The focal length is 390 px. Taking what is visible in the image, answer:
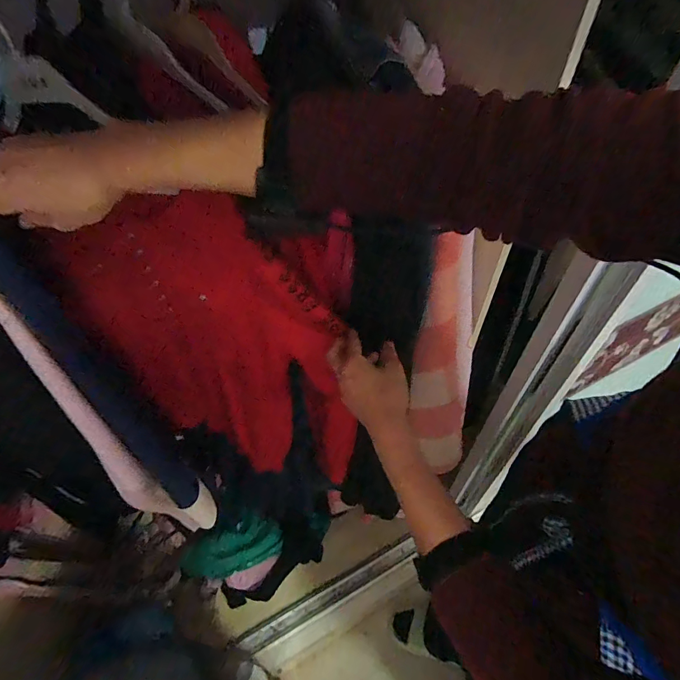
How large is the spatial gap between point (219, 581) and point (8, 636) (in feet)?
1.47

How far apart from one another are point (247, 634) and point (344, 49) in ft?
4.09

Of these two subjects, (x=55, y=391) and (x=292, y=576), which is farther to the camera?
(x=292, y=576)

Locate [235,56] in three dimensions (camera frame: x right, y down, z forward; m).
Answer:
(-0.115, -0.315, 0.433)

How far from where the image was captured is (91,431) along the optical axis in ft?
1.50

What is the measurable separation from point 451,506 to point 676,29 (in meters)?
0.50

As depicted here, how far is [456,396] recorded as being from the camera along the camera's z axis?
2.238 ft

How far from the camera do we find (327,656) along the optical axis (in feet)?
3.67

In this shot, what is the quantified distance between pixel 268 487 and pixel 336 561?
0.28 meters

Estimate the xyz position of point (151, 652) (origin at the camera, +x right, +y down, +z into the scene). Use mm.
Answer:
(-429, 715, 893)

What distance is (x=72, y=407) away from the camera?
1.412 feet

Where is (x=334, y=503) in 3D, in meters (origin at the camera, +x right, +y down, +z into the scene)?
(-0.014, 0.472, 1.126)

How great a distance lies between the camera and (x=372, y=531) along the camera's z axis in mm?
1119

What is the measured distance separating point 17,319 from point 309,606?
3.440 feet

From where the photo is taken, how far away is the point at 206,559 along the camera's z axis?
3.365 ft

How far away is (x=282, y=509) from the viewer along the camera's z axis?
1.11 meters

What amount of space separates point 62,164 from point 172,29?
230 mm

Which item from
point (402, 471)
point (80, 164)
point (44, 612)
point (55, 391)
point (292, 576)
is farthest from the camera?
point (292, 576)

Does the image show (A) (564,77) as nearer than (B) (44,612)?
Yes

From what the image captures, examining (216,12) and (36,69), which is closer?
(36,69)

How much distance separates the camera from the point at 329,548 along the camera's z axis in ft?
3.66

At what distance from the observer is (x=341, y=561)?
3.640ft

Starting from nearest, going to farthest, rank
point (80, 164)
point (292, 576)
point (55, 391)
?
point (80, 164) → point (55, 391) → point (292, 576)
